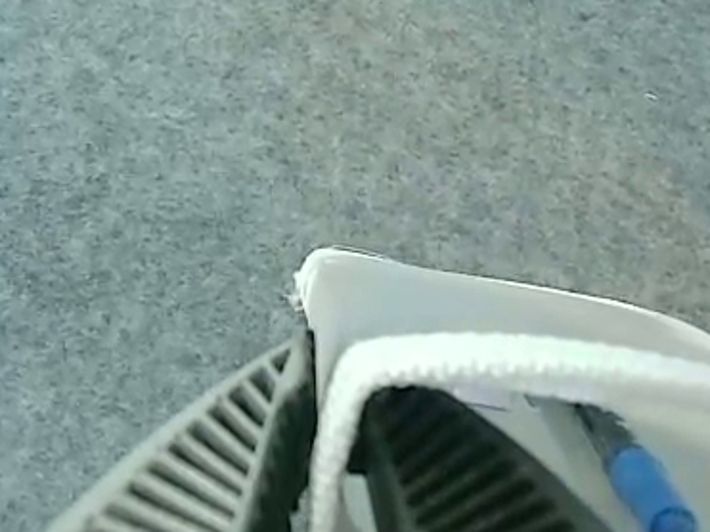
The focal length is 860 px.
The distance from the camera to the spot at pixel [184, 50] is 0.34 meters.
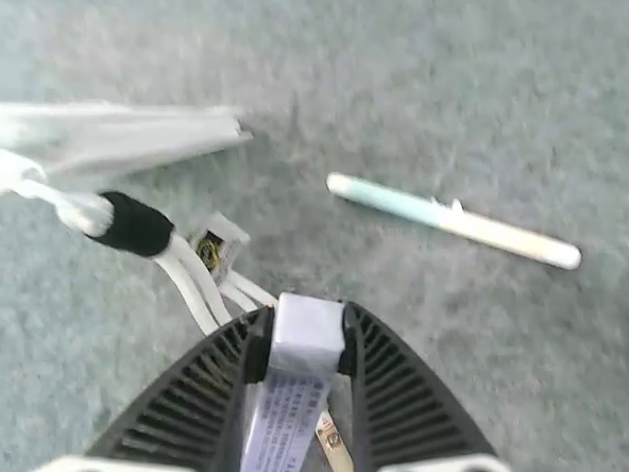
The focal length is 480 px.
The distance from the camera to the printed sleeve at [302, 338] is 0.12 meters.
